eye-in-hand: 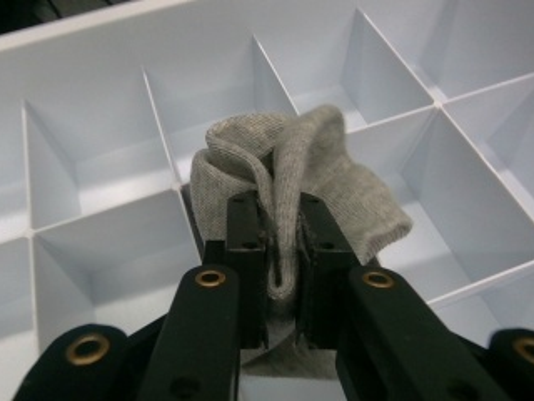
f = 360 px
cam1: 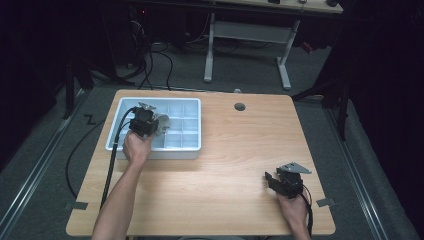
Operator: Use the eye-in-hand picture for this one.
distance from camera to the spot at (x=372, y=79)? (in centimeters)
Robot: 26.0 cm.
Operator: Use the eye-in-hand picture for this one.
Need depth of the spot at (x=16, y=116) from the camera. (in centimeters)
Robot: 21.7 cm.
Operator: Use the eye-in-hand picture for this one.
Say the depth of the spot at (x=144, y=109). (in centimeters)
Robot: 25.0 cm.
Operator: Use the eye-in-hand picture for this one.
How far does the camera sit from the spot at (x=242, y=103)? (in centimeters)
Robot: 27.7 cm.
